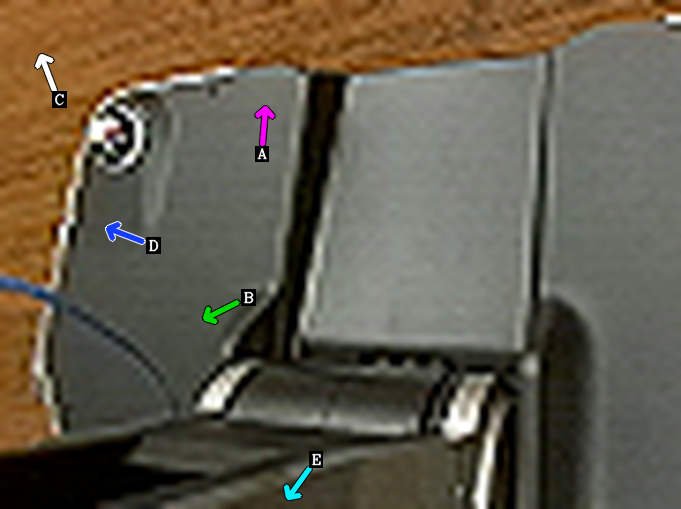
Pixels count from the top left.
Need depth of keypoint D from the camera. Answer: ~59.7cm
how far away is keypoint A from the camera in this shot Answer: ~54.9cm
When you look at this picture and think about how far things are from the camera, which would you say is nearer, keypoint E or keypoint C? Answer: Keypoint E
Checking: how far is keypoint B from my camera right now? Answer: ~52.7cm
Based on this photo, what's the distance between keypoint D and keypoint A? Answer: ~16.8cm
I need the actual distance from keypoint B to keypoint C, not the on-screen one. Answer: ~68.0cm
